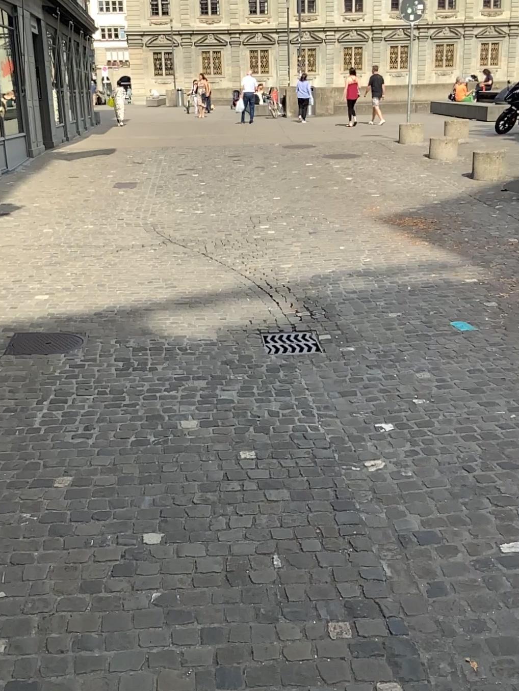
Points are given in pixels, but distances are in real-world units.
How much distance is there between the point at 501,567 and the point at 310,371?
7.33ft

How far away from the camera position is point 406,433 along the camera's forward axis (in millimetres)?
4064

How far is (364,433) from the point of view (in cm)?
408

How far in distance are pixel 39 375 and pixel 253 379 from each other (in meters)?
1.28

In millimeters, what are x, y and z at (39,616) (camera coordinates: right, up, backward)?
(-707, -870, -2634)

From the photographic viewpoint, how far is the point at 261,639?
2544mm

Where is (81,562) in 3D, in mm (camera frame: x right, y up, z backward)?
(-639, -781, -2941)

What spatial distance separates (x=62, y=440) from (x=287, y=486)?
117 centimetres

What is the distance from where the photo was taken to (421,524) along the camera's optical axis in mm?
3204

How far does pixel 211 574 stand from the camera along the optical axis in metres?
2.88

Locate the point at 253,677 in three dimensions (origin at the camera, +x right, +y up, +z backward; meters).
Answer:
(-0.02, -0.96, -2.37)

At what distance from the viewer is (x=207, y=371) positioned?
4970 millimetres

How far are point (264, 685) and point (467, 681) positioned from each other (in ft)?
1.90

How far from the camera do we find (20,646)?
8.16 ft

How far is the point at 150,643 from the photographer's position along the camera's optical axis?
2.51 metres

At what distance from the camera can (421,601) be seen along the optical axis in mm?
2728
